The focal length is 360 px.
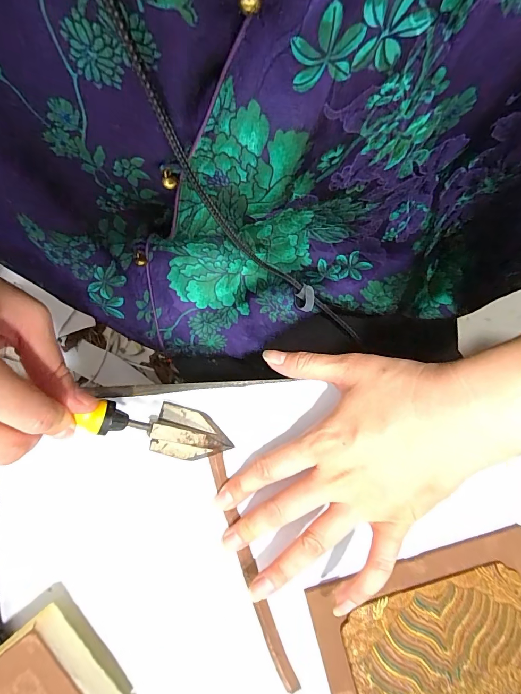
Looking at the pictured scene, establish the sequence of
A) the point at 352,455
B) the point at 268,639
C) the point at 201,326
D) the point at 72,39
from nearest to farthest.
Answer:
the point at 72,39 → the point at 352,455 → the point at 268,639 → the point at 201,326

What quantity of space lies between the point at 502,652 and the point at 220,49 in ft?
1.250

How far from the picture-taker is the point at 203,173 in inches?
8.25

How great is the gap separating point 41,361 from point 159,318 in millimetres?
119

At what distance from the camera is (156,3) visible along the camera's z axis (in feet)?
0.448

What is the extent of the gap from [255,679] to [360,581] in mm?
106

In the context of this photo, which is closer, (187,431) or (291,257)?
(187,431)

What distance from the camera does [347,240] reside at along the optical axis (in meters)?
0.314

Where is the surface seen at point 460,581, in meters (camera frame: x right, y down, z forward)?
(0.132, 0.155, 0.239)

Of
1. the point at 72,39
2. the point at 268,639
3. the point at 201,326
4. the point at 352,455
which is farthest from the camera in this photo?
the point at 201,326

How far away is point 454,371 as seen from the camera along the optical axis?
19.1cm

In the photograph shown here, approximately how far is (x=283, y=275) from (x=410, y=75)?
0.624 feet

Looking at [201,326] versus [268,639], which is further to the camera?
[201,326]

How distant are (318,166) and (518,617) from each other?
31.4cm

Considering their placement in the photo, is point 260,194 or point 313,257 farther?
point 313,257

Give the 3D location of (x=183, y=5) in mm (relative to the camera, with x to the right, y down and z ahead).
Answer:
(-30, -133, 138)

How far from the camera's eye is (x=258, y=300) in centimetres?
33.8

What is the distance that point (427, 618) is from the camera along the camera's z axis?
237 mm

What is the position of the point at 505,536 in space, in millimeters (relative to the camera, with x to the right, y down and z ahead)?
(169, 130, 249)

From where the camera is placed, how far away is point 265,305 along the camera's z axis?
343 millimetres

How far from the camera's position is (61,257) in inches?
9.64

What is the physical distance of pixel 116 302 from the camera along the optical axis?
0.901 ft
